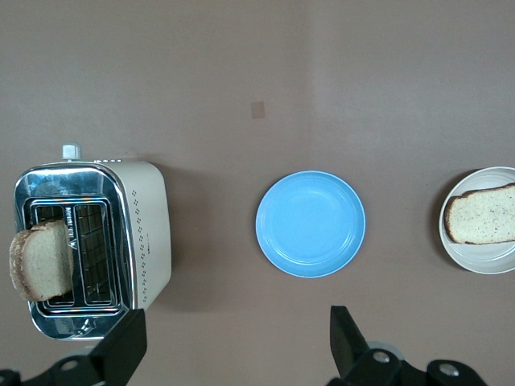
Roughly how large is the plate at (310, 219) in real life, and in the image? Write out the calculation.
Physical size ≈ 19.7 cm
Endpoints: (256, 223), (364, 223)
Apparent size = 364 - 256 = 108 px
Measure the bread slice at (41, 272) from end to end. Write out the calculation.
Physical size ≈ 9.7 cm
Endpoints: (34, 226), (46, 299)
Apparent size = √((46 - 34)² + (299 - 226)²) = 74 px
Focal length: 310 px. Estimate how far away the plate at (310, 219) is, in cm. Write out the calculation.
Distance = focal length × physical size / apparent size = 310 × 19.7 / 108 = 56.5 cm
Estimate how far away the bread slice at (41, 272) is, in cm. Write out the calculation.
Distance = focal length × physical size / apparent size = 310 × 9.7 / 74 = 40.6 cm
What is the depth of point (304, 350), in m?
0.619
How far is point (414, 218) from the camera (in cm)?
58.1
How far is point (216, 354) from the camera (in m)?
0.625
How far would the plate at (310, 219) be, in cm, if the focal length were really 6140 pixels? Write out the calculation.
Distance = focal length × physical size / apparent size = 6140 × 19.7 / 108 = 1120.0 cm
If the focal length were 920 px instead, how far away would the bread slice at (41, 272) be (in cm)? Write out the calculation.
Distance = focal length × physical size / apparent size = 920 × 9.7 / 74 = 120.6 cm
